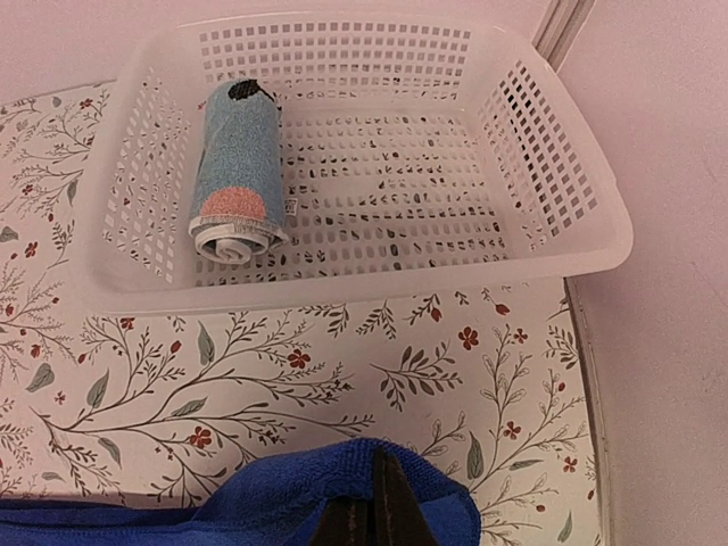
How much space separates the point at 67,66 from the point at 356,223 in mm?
413

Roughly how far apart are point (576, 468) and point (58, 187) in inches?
21.05

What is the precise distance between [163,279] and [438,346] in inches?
8.03

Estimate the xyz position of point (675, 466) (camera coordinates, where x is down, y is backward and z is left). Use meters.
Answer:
(0.157, -0.213, -0.247)

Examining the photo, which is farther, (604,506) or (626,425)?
(626,425)

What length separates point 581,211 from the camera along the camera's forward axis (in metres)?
0.252

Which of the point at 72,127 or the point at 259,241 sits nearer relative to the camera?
the point at 259,241

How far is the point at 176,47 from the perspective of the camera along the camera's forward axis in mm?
268

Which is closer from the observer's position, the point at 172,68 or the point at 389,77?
the point at 172,68

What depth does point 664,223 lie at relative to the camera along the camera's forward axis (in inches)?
9.72

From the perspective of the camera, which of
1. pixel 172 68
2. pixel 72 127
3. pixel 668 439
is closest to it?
pixel 668 439

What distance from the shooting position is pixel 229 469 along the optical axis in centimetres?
22.7

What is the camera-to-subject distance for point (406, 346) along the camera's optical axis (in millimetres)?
278

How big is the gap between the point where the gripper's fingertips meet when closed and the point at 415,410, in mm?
176

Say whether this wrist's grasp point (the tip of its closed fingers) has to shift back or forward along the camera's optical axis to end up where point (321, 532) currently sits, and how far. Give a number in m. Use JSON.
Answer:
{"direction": "back", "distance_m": 0.034}

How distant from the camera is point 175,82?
28.3 centimetres

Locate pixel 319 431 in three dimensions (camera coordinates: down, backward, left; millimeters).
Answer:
(109, -246, 32)

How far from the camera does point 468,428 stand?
0.257 m

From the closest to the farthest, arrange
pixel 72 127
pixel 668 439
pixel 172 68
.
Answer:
pixel 668 439
pixel 172 68
pixel 72 127

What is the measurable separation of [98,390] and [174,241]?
130mm

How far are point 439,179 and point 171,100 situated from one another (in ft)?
0.814

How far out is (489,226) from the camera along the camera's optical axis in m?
0.325

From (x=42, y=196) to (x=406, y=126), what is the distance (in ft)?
1.242

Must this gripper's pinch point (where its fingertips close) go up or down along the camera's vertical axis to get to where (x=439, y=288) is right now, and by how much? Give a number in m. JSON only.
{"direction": "up", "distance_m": 0.044}

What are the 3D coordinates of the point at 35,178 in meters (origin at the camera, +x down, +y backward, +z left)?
(-0.098, -0.300, 0.350)

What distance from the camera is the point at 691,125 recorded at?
0.209m

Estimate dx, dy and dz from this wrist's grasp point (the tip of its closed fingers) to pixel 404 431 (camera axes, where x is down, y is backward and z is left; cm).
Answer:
(5.9, -15.9, -2.5)
